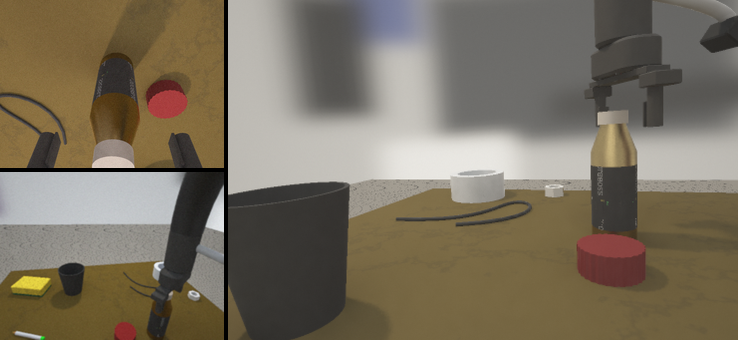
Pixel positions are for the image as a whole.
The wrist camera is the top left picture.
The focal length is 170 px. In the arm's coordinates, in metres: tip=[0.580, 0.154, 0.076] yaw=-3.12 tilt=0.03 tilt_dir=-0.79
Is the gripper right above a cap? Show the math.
Cap: at (166, 99)
Going straight down, the gripper lands at: (115, 101)
Error right in the picture ≈ 0.069 m
Error up in the picture ≈ -0.047 m
Picture right, in the arm's axes = (cos(yaw), sin(yaw)) = (cos(-3.12), sin(-3.12)) = (-1.000, -0.022)
Picture up, in the arm's axes = (-sin(yaw), cos(yaw)) = (0.022, -1.000)
Move = error right * picture right + error up * picture up = 0.069 * (-1.000, -0.022) + (-0.047) * (0.022, -1.000) = (-0.070, 0.045) m
Goal = tip + move = (0.580, 0.154) + (-0.070, 0.045) = (0.510, 0.199) m
Length of the move = sqrt((-0.070)^2 + 0.045^2) = 0.083 m
Lined up (within 0.02 m)? 0.083 >= 0.02, so no
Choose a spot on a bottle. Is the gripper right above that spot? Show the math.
Bottle: at (114, 113)
Going straight down, the gripper lands at: (115, 101)
Error right in the picture ≈ 0.000 m
Error up in the picture ≈ 0.007 m, ignoring height (the point only appears below the landing spot because of the viewpoint)
Picture right, in the arm's axes = (cos(yaw), sin(yaw)) = (cos(-3.12), sin(-3.12)) = (-1.000, -0.022)
Picture up, in the arm's axes = (-sin(yaw), cos(yaw)) = (0.022, -1.000)
Move = error right * picture right + error up * picture up = 0.000 * (-1.000, -0.022) + 0.007 * (0.022, -1.000) = (0.000, -0.007) m
Goal = tip + move = (0.580, 0.154) + (0.000, -0.007) = (0.580, 0.147) m
Length of the move = sqrt(0.000^2 + (-0.007)^2) = 0.007 m
Lined up (within 0.02 m)? 0.007 < 0.02, so yes
